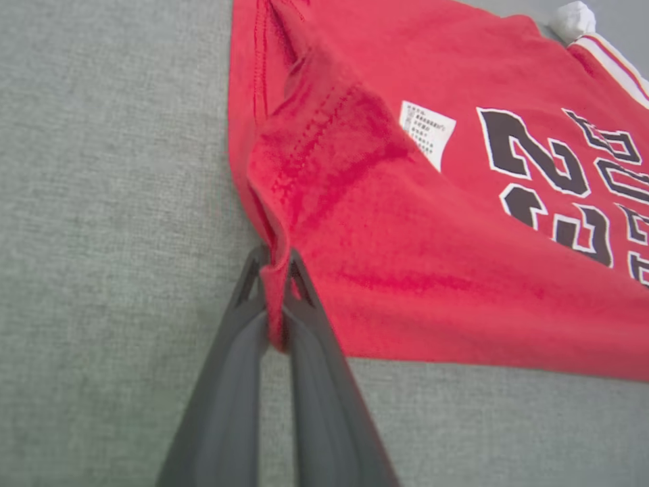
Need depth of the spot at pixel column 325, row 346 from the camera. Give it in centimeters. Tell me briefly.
7.1 cm from the camera.

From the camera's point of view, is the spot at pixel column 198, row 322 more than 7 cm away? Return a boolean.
True

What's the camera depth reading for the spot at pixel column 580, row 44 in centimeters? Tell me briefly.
Somewhere near 27.8 cm.

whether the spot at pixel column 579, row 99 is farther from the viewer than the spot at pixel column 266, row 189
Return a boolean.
True

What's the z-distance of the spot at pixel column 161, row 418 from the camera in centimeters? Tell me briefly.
Close to 9.6 cm.

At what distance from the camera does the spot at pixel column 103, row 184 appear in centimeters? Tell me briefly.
10.8 cm or so.

